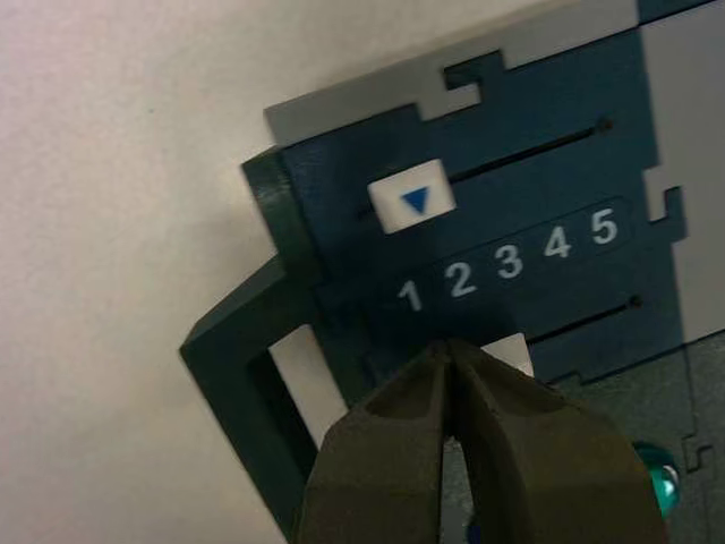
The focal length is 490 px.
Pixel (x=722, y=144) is 8 centimeters above the table.
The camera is 21 centimeters above the table.
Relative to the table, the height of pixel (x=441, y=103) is 9 centimeters.
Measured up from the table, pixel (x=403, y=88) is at 9 centimeters.
